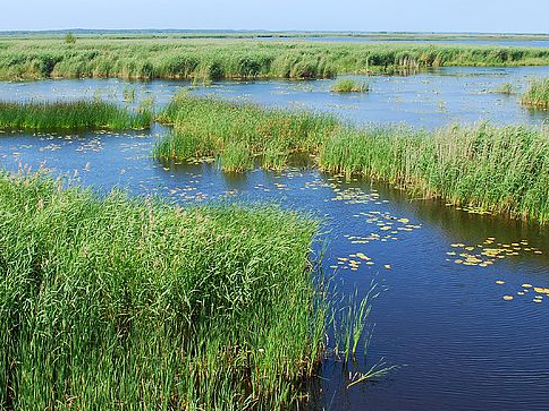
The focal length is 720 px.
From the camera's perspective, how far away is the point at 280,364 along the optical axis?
22.9 ft

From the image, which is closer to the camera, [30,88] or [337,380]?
[337,380]

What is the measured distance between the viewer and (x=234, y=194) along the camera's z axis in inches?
566

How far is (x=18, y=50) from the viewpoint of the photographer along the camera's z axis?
55.1 meters

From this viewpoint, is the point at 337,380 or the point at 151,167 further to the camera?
the point at 151,167

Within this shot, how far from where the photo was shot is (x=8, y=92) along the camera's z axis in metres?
35.3

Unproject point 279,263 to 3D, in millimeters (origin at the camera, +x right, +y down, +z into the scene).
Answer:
(55, 650, 8100)

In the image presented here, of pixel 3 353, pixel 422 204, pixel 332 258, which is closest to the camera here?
pixel 3 353

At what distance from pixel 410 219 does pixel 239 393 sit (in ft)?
26.4

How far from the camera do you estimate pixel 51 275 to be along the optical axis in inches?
262

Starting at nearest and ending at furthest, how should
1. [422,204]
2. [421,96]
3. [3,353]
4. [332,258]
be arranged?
[3,353] → [332,258] → [422,204] → [421,96]

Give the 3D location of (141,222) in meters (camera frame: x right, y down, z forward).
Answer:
(-1.53, 0.20, 8.23)

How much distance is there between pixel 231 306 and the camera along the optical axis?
24.0ft

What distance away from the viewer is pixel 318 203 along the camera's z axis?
1483cm

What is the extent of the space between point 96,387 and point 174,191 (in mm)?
9474

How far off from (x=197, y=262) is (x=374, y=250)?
499cm

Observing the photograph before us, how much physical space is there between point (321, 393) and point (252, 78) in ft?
137

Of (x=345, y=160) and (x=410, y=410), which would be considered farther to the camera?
(x=345, y=160)

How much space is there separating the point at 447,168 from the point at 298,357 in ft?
30.1

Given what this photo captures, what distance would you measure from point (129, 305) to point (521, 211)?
958 centimetres

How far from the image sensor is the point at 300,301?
764cm

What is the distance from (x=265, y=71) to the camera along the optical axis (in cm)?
4943

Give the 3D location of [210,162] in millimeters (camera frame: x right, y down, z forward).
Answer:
(-1691, -1132, 18972)
